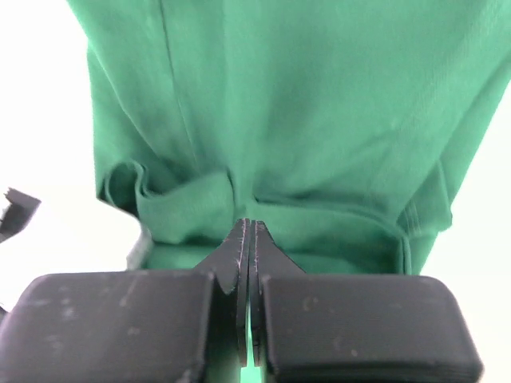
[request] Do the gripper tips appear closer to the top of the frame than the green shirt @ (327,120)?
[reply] no
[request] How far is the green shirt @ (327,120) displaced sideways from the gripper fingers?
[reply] right: 4.0 cm
